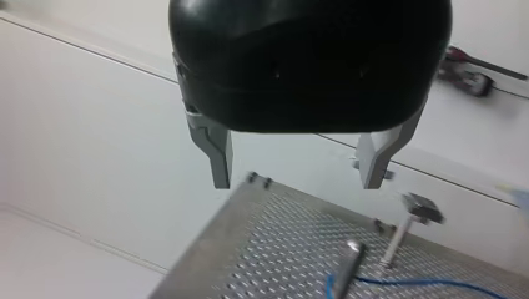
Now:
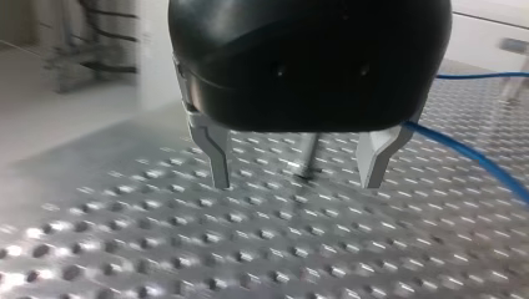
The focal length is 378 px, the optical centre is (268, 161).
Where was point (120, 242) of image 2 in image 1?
out of view
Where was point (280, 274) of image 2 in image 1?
out of view
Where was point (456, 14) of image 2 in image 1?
[324, 137]
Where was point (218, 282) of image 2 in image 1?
out of view
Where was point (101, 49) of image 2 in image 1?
out of view
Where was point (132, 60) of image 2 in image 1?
out of view
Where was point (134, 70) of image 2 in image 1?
out of view
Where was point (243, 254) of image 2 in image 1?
out of view
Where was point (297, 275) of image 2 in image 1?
out of view
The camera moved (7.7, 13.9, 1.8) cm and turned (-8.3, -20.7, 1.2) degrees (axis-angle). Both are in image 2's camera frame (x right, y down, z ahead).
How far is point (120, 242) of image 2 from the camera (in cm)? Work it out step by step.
Match in image 1: out of view, so can't triangulate
Depth by eye ≈ 17.6 cm
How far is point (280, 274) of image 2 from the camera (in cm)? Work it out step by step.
Match in image 1: out of view, so can't triangulate
Depth by eye ≈ 17.4 cm
